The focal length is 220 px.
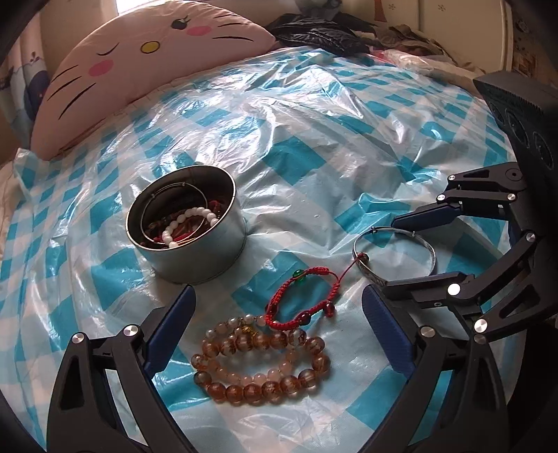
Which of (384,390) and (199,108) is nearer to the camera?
(384,390)

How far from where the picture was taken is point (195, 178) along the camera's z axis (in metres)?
0.192

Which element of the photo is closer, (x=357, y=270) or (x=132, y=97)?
(x=357, y=270)

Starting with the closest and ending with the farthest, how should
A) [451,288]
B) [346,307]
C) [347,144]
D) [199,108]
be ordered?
1. [451,288]
2. [346,307]
3. [347,144]
4. [199,108]

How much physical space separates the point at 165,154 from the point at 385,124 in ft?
1.079

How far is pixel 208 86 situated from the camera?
528 millimetres

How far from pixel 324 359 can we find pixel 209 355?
0.071 meters

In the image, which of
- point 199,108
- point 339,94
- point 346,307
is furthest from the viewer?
point 199,108

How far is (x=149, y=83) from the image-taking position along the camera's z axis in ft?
1.791

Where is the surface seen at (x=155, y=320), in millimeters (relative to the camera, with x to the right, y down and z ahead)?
(-52, 40, 75)

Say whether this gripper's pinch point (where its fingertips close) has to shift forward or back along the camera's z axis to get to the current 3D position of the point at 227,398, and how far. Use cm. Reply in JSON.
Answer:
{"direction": "back", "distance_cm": 3.5}

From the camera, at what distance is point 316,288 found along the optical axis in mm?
142

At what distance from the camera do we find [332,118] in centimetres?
25.3

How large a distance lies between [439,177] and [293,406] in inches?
10.28

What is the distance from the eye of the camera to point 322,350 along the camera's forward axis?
0.370ft

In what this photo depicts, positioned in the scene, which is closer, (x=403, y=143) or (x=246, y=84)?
(x=403, y=143)

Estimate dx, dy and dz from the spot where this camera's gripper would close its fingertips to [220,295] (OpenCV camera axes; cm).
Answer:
(-4.2, 1.6, 2.0)

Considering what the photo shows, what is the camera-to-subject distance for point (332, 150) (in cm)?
23.2

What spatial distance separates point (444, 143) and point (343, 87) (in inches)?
8.41

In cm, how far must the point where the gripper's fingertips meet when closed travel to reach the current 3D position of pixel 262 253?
4.5

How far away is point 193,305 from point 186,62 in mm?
846

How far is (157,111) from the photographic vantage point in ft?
1.544

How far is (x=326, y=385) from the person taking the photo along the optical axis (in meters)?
0.097

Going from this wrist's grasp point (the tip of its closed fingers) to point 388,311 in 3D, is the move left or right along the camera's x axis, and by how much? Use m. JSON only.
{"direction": "right", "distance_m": 0.049}

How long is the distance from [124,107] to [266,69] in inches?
20.88

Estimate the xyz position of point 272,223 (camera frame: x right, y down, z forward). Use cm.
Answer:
(-0.4, -0.3, 19.4)

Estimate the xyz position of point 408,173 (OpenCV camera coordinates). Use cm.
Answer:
(15.2, -6.2, 21.0)
